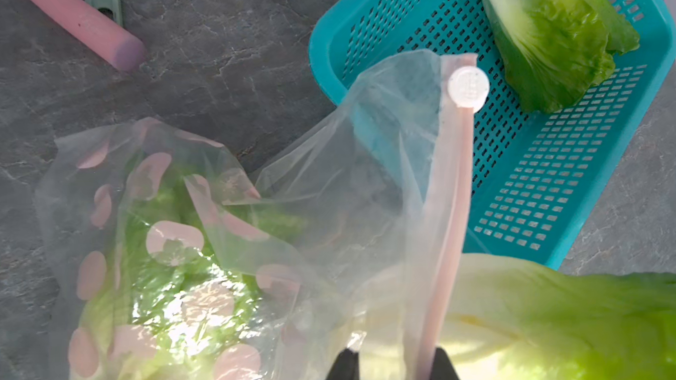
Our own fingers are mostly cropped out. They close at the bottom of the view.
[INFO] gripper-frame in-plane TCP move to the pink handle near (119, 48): 18.7 cm to the left, 5.9 cm up.
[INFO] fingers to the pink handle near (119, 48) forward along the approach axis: 18.8 cm.
